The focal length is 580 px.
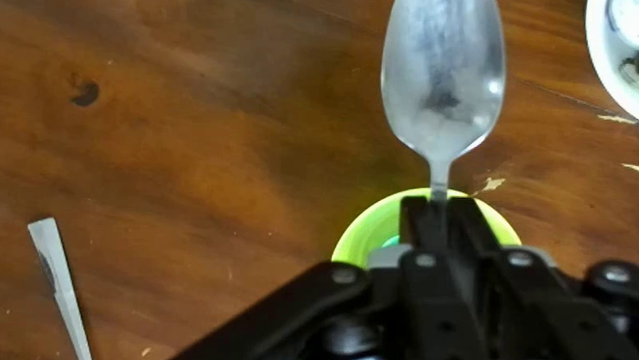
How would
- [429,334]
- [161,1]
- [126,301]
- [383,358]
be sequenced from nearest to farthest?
[429,334]
[383,358]
[161,1]
[126,301]

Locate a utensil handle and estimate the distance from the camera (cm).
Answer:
(66, 303), 39.7 cm

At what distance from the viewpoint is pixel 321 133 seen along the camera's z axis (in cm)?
37.5

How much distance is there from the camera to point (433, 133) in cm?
17.4

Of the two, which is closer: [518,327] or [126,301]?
[518,327]

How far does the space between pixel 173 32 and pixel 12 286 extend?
202mm

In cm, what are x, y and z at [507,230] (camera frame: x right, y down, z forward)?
(11.0, 2.9, 33.8)

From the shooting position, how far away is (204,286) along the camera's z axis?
0.394 metres

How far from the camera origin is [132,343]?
40.3cm

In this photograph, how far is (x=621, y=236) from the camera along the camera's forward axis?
37.9 centimetres

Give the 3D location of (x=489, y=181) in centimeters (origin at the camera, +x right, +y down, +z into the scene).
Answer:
(11.1, 0.1, 37.6)

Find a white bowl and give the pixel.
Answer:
(606, 25)

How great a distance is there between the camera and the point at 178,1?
0.366 metres

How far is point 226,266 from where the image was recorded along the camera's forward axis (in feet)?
1.285

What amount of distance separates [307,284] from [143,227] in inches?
11.61

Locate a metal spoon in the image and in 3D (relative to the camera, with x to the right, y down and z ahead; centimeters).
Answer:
(443, 49), at (3.7, -3.9, 17.2)

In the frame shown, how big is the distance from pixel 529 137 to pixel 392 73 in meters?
0.221

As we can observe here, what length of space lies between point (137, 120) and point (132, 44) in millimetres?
48

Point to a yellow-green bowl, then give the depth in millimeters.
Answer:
(363,232), 340 millimeters

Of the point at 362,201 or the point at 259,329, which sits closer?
the point at 259,329

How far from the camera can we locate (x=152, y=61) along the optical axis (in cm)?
37.2
